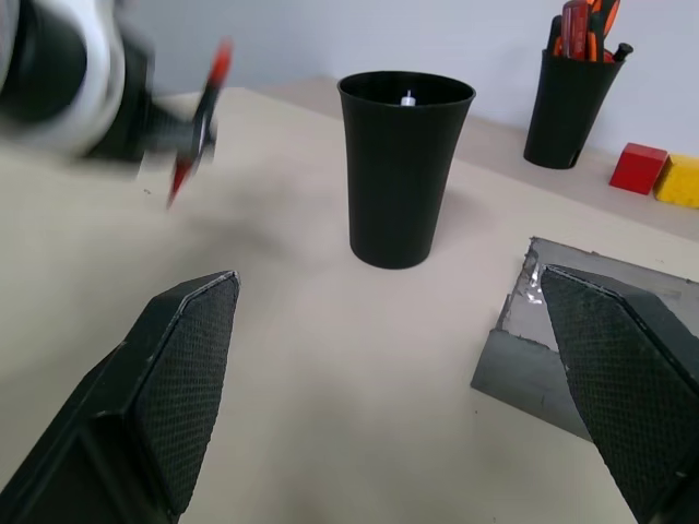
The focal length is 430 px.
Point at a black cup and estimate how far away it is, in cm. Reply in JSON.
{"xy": [401, 146], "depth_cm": 23.6}
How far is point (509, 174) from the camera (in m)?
0.460
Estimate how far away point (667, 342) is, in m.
0.064
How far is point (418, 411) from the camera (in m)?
0.202
